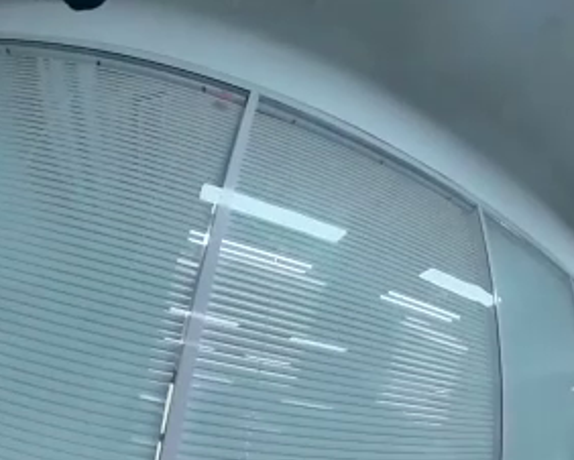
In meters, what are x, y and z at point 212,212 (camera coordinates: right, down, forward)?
(-0.189, -0.048, 0.789)

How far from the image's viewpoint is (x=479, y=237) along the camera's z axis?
4.265 feet

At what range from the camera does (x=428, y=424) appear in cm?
73.6

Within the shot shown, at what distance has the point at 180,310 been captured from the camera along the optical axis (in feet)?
2.060

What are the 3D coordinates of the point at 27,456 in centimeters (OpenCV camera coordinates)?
(-49.5, 40.3, 35.2)

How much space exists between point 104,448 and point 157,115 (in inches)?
35.49

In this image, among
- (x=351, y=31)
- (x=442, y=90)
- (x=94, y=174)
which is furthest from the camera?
(x=442, y=90)

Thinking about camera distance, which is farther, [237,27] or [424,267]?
[237,27]

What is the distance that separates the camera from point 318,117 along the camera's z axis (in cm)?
114.0

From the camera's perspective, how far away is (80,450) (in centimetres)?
40.3

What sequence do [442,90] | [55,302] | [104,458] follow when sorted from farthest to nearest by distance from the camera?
1. [442,90]
2. [55,302]
3. [104,458]

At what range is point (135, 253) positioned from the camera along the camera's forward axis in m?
0.654

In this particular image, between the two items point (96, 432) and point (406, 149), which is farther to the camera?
point (406, 149)

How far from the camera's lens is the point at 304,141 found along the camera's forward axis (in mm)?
1091

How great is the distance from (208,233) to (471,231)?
1140 mm

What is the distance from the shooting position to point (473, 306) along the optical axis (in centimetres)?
106.0

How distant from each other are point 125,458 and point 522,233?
6.436 feet

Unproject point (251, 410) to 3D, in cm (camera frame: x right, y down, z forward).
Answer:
(-7.1, 38.1, 57.3)

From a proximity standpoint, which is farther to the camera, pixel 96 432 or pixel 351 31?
pixel 351 31

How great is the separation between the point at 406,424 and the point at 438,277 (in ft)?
1.737

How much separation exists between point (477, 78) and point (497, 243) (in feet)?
4.765

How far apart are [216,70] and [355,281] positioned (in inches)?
33.57

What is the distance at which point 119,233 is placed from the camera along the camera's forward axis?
662 millimetres
